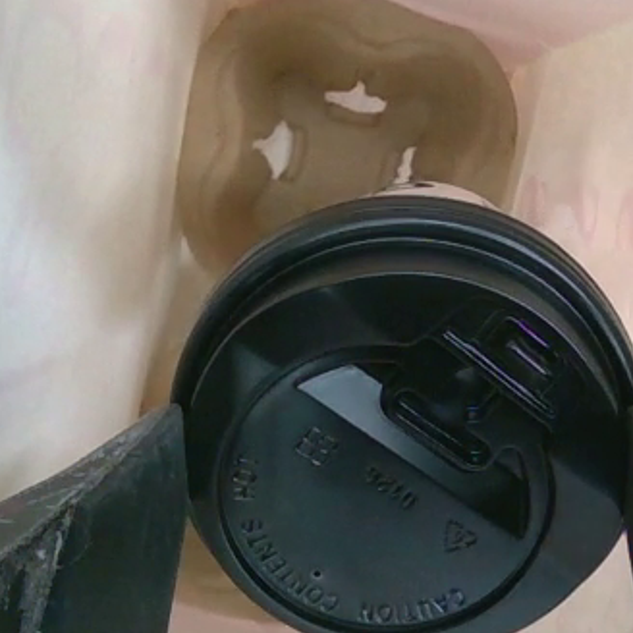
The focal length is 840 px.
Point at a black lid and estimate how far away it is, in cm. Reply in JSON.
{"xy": [406, 390], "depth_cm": 13.3}
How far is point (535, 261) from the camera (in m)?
0.136
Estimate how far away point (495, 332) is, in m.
0.131
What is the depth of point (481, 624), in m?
0.141
